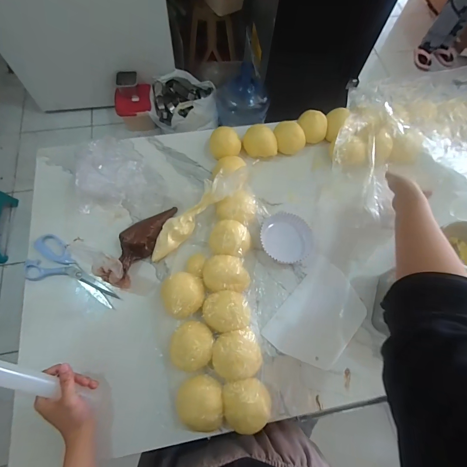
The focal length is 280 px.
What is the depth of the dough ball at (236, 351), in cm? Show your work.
Opposite edges: (237, 330), (237, 380)
Real size ≈ 8.4 cm
Size in the image = 380 - 330 = 50 px
Depth = focal length × real size / size in the image = 280 × 8.4 / 50 = 47.0 cm
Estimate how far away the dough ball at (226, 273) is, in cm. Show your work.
Opposite edges: (202, 277), (250, 278)
Real size ≈ 8.7 cm
Size in the image = √((250 - 202)² + (278 - 277)²) = 48 px
Depth = focal length × real size / size in the image = 280 × 8.7 / 48 = 50.8 cm
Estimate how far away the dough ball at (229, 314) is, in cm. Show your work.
Opposite edges: (201, 312), (250, 312)
Real size ≈ 8.4 cm
Size in the image = 250 - 201 = 49 px
Depth = focal length × real size / size in the image = 280 × 8.4 / 49 = 48.0 cm
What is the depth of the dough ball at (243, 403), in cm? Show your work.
Opposite edges: (247, 378), (247, 434)
Real size ≈ 9.0 cm
Size in the image = 434 - 378 = 56 px
Depth = focal length × real size / size in the image = 280 × 9.0 / 56 = 45.0 cm
